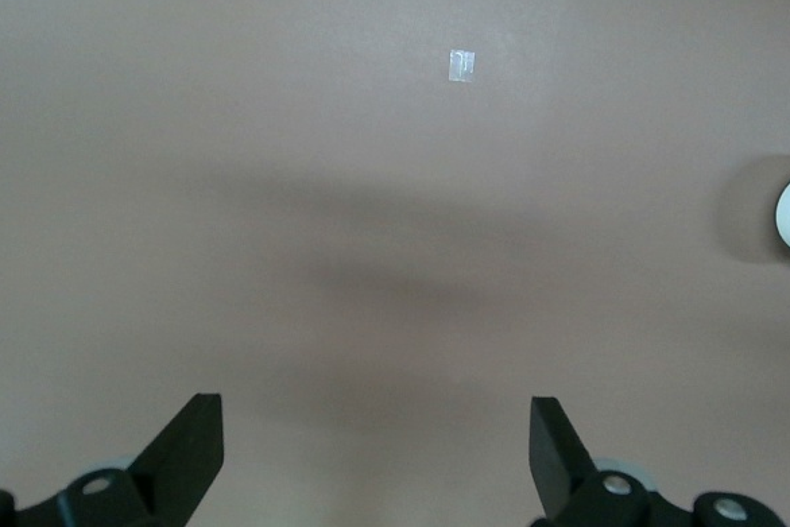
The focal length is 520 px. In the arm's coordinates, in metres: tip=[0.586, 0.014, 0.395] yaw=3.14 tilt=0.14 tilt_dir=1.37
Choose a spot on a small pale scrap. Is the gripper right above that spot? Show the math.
Small pale scrap: pixel (459, 58)
Where the gripper would land: (412, 181)
Gap right in the image ~ 0.050 m
Gap up in the image ~ 0.125 m
Image right, in the arm's axes = (cos(yaw), sin(yaw)) = (cos(3.14), sin(3.14)) = (-1.000, 0.002)
Image up, in the arm's axes = (-sin(yaw), cos(yaw)) = (-0.002, -1.000)
Move = gap right * image right + gap up * image up = 0.050 * (-1.000, 0.002) + 0.125 * (-0.002, -1.000) = (-0.050, -0.125) m
Target = tip + move = (0.586, 0.014) + (-0.050, -0.125) = (0.536, -0.111) m
Length of the move = sqrt((-0.050)**2 + (-0.125)**2) = 0.135 m
Lined up (within 0.02 m)? 0.135 >= 0.02, so no
